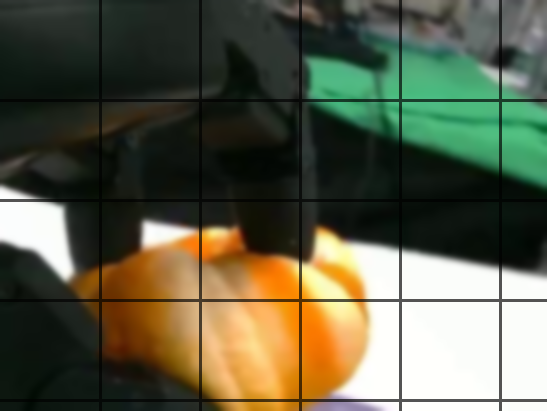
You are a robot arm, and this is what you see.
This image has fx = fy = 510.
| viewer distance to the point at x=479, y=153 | 639 mm |
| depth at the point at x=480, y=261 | 697 mm |
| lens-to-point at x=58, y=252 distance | 379 mm |
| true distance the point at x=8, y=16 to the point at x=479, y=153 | 646 mm |
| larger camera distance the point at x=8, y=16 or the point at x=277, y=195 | The point at x=277, y=195 |
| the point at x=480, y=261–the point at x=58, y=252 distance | 547 mm |
